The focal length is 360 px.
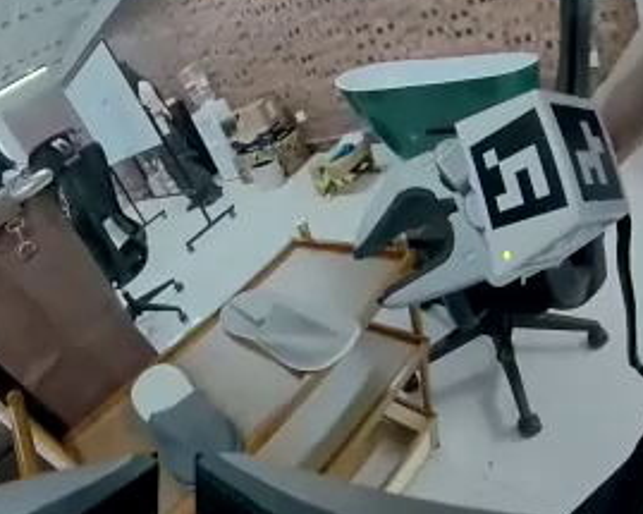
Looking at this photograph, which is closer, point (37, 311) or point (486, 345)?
point (37, 311)

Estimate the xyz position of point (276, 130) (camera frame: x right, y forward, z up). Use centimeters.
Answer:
(-37.2, 331.4, 117.5)

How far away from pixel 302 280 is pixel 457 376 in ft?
2.457

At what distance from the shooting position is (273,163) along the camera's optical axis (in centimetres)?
319.3

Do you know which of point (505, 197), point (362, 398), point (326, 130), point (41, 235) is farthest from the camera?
point (326, 130)

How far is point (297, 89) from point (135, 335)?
3113 mm

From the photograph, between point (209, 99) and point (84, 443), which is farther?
point (209, 99)

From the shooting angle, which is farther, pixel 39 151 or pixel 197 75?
pixel 197 75

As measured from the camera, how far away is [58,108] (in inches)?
168.97

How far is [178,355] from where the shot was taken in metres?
0.611

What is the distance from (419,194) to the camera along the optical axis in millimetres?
293

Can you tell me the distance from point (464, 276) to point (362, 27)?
9.731ft

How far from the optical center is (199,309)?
2013 millimetres

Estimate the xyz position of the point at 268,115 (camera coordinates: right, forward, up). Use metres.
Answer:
(-0.427, 3.279, 1.308)

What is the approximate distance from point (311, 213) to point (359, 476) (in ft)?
6.041

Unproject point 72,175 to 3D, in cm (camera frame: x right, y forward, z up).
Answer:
(-114.1, 142.0, 42.2)

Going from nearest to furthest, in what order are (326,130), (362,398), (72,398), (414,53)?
(72,398)
(362,398)
(414,53)
(326,130)

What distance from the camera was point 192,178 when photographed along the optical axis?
114.24 inches

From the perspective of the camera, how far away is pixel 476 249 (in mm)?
264

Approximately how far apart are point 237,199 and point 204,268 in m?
1.010

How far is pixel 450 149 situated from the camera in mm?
268

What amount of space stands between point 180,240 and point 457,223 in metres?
2.912

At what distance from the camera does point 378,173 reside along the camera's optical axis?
2.665 m
